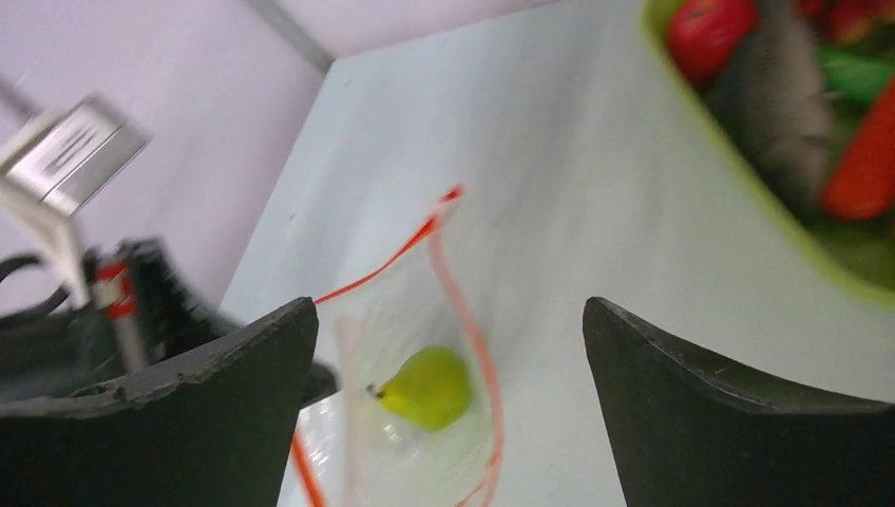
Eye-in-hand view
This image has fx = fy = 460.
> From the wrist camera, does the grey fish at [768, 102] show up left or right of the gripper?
Right.
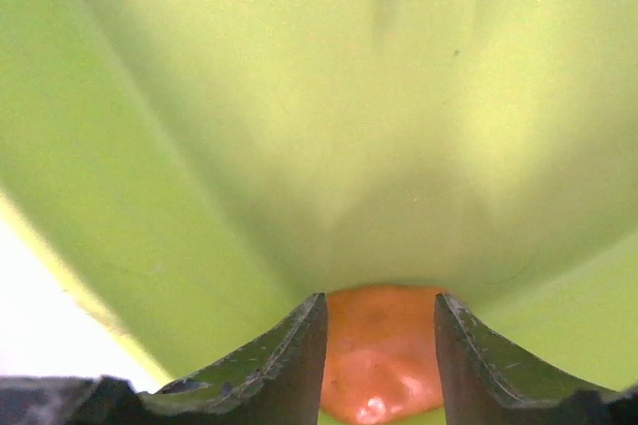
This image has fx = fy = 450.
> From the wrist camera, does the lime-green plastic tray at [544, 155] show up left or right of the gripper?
Right.
